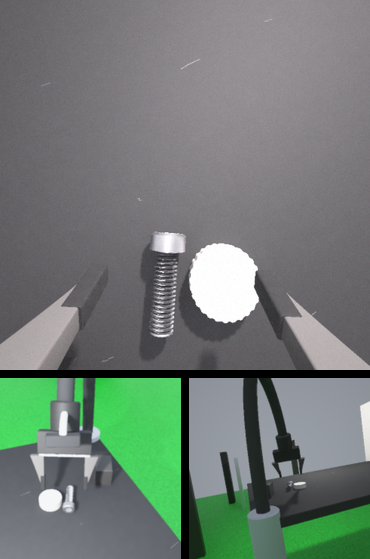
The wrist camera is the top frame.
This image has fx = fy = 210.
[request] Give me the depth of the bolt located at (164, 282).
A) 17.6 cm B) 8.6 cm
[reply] A
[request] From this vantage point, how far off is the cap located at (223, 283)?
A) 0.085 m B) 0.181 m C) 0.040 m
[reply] B
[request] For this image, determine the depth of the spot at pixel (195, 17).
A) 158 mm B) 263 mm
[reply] B
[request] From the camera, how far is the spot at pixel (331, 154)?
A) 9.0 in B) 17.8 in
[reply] A
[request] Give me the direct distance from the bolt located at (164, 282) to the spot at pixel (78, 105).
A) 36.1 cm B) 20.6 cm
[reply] B
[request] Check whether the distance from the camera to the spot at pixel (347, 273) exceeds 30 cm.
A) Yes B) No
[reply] B
